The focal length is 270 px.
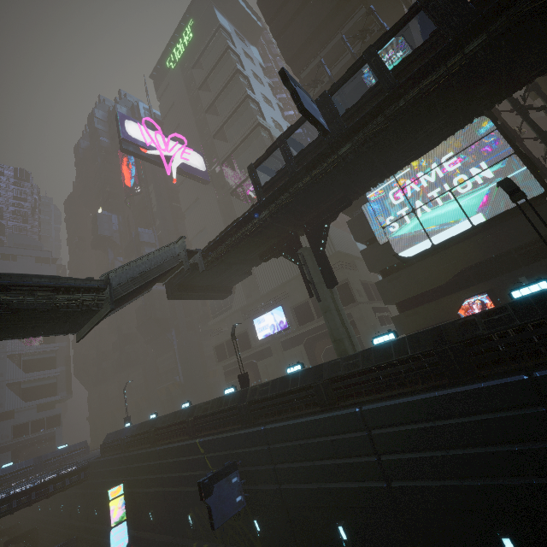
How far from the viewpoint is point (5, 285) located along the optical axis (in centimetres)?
1134

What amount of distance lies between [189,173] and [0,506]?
4226 centimetres

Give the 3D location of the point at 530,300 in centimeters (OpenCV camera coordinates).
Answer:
(883, 93, 941)

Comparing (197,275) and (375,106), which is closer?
(375,106)

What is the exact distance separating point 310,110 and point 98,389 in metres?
79.2

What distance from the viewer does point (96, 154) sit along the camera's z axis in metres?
72.4

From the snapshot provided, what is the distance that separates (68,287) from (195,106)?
48.8 meters

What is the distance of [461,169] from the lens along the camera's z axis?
18938 mm

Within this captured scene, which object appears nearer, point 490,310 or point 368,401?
point 490,310

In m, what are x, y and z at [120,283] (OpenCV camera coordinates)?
(-8.83, 0.57, 15.73)

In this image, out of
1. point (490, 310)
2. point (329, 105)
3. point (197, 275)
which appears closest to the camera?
point (490, 310)

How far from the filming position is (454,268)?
62.4ft

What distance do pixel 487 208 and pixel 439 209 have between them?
107 inches

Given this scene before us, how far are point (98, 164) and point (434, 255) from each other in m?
80.2

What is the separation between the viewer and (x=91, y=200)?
77.8 m

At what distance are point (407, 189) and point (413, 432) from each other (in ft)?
56.5

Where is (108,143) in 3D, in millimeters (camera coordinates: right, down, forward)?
(-43915, -34610, 72625)

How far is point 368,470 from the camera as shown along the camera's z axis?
11.3 m

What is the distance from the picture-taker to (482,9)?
1023 cm

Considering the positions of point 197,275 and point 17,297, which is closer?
point 17,297

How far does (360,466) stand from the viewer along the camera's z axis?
37.9ft

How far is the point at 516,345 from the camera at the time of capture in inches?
369

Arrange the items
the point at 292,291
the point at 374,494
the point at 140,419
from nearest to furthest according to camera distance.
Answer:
the point at 374,494 → the point at 292,291 → the point at 140,419
